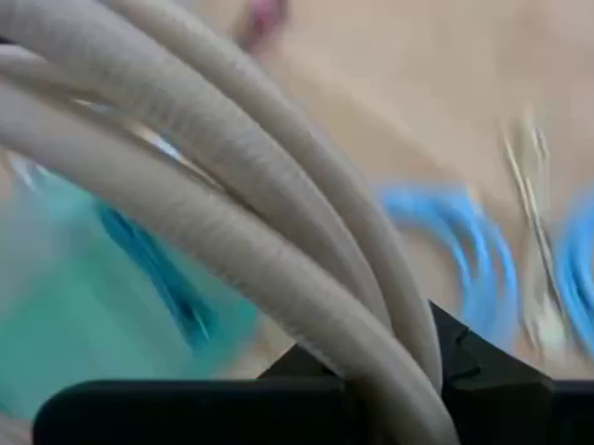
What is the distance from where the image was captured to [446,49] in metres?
0.372

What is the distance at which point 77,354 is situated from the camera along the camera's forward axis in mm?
306

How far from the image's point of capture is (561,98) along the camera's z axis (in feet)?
1.067

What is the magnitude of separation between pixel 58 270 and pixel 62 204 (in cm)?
6.1

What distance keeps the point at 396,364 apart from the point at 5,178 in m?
0.449

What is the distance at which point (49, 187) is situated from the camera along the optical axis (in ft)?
1.255

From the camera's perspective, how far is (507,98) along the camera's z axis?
0.336 metres

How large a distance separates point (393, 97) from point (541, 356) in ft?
0.787

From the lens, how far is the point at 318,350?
58 mm

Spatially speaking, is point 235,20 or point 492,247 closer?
point 492,247

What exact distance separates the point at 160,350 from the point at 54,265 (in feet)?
0.406

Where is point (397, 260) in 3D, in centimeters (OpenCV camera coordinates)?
(1.8, 0.7, 7.2)

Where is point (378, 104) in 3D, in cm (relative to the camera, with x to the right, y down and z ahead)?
(7.4, -10.6, 35.8)

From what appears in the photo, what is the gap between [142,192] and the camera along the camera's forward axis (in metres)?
0.053

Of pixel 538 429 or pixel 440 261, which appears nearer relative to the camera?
pixel 538 429

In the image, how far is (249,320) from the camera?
291 mm

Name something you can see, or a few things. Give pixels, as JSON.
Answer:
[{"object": "beige coiled USB cable", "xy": [217, 212]}, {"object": "beige coil", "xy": [371, 316]}]

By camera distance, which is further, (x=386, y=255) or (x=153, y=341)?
(x=153, y=341)
